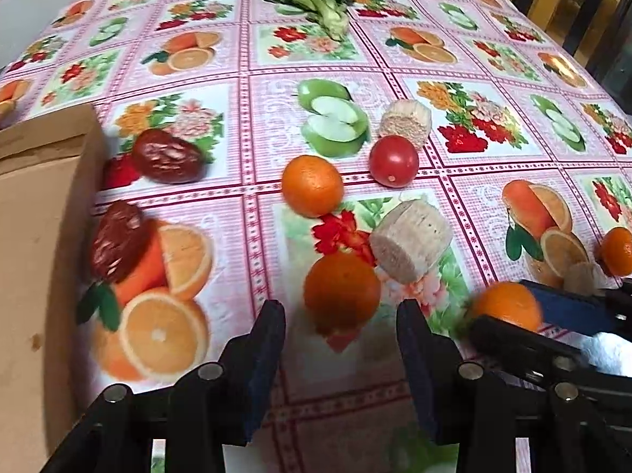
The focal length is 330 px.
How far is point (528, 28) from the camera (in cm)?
44.3
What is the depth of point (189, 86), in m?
0.234
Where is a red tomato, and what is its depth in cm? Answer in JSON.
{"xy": [393, 158], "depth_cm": 18.1}
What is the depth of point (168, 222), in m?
0.167
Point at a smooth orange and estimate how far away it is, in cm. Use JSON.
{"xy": [313, 187], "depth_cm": 16.1}
